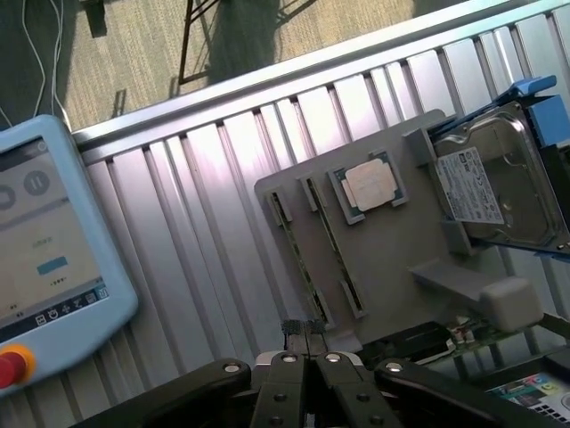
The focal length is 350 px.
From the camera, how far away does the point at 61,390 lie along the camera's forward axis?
362mm

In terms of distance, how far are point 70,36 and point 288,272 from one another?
1.30 m

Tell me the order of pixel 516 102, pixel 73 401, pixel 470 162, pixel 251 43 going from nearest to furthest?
pixel 516 102 < pixel 470 162 < pixel 73 401 < pixel 251 43

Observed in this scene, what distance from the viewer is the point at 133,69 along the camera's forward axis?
1.19 meters

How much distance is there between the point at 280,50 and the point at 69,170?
1.03 metres

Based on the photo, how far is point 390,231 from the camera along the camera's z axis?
0.35m

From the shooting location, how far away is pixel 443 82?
14.18 inches

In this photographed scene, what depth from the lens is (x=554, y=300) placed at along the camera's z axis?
1.200 ft

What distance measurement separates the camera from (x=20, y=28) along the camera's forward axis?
47.12 inches

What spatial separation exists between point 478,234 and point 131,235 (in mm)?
331

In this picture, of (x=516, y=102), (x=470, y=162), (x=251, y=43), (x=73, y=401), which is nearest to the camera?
(x=516, y=102)

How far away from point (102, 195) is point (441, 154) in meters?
0.33

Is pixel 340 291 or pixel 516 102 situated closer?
pixel 516 102

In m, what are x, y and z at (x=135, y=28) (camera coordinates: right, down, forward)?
(-0.506, -0.647, 1.185)

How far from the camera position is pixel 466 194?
0.29m

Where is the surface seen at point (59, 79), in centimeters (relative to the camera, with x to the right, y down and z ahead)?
(-77.2, -47.6, 119.1)

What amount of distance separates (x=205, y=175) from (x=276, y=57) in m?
0.97

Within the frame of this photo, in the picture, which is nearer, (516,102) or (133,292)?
(516,102)

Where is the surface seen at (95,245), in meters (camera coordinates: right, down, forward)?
(-0.176, 0.025, 0.326)

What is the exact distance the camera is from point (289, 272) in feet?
1.18

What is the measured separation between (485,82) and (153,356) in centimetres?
44.7

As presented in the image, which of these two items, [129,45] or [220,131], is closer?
[220,131]

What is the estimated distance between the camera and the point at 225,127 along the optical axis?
14.19 inches
